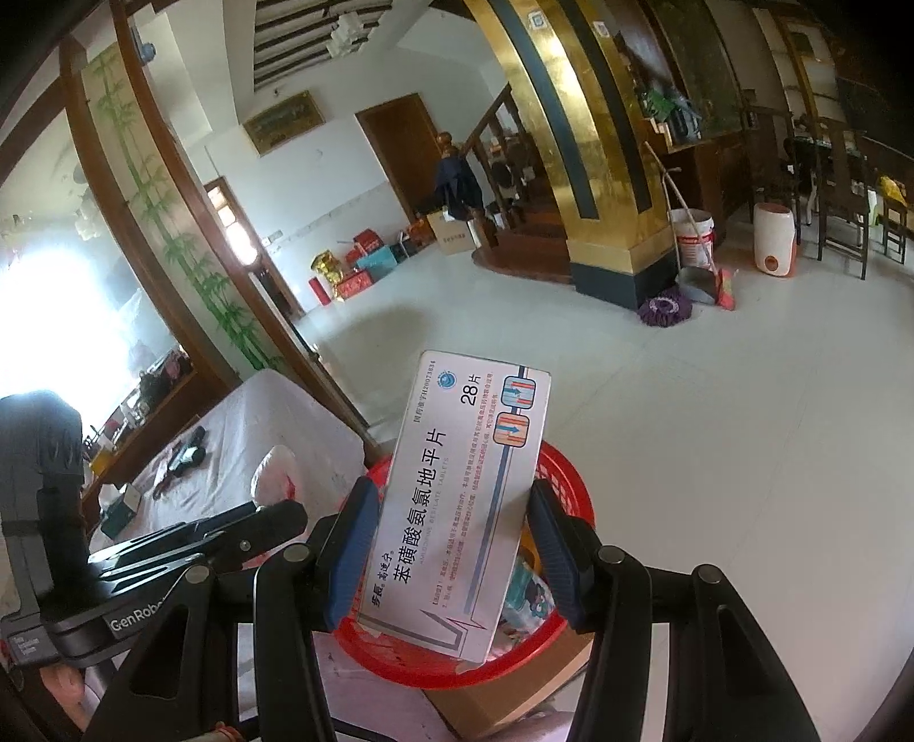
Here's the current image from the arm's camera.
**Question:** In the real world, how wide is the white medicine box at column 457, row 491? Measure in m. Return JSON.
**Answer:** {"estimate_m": 0.047}

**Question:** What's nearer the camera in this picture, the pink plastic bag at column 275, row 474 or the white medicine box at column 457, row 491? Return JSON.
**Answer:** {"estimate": "white medicine box"}

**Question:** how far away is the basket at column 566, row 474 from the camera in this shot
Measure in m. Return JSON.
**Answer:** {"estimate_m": 0.226}

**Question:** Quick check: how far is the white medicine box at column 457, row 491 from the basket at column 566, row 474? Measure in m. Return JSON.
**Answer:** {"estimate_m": 0.141}

